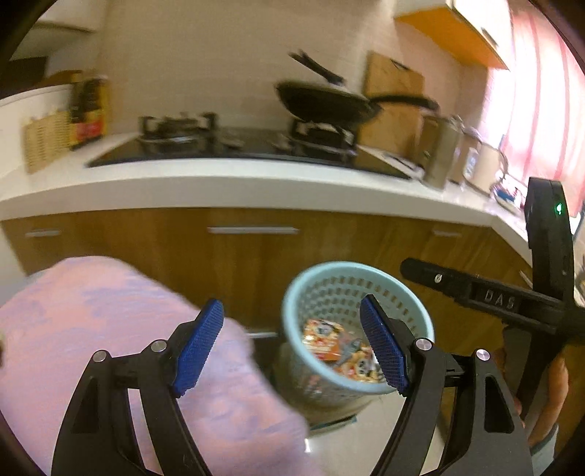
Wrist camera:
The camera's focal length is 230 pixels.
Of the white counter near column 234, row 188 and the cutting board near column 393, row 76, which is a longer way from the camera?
The cutting board, it's more distant.
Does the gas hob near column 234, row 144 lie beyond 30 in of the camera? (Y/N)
N
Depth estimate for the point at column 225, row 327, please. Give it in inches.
The point at column 225, row 327 sits about 9.8 in away.
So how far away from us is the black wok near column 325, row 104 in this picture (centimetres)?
Its depth is about 45.2 cm.
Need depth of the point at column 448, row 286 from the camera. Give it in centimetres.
I'd estimate 12.3 cm.
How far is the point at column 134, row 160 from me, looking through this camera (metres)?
Somewhere near 0.314 m.
